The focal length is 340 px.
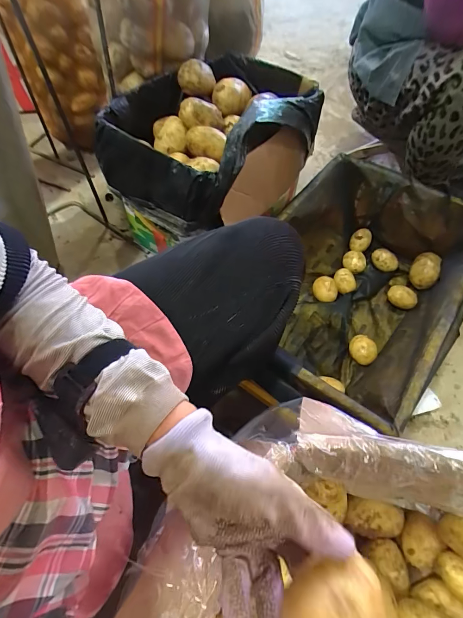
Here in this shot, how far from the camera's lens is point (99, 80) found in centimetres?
96.7

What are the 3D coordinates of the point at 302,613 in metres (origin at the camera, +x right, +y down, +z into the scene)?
(0.043, 0.185, 0.207)

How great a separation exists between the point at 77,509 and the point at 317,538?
0.773 ft

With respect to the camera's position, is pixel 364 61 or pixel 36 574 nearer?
pixel 36 574

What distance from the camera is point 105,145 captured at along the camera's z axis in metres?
0.695

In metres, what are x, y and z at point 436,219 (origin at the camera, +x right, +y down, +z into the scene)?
(0.487, -0.212, 0.809)

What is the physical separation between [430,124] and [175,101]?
57.6 cm

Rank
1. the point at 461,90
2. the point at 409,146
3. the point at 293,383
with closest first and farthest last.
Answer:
1. the point at 293,383
2. the point at 461,90
3. the point at 409,146

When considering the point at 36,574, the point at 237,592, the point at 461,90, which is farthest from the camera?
the point at 461,90

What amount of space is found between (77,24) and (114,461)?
3.303 feet

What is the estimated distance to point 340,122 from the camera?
134.9 centimetres

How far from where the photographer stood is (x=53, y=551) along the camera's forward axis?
0.315 metres

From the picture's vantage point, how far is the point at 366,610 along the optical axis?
0.201 metres

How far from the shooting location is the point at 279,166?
75.9cm

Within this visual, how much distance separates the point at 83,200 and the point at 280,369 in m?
0.822

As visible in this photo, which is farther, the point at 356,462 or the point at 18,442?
the point at 356,462

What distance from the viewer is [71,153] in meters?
1.063

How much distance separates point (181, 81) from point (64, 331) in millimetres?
726

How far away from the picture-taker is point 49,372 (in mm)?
291

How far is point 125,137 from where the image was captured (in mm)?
652

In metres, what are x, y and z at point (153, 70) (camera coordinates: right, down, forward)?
(-0.171, -0.525, 0.752)

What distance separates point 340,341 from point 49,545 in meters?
0.655
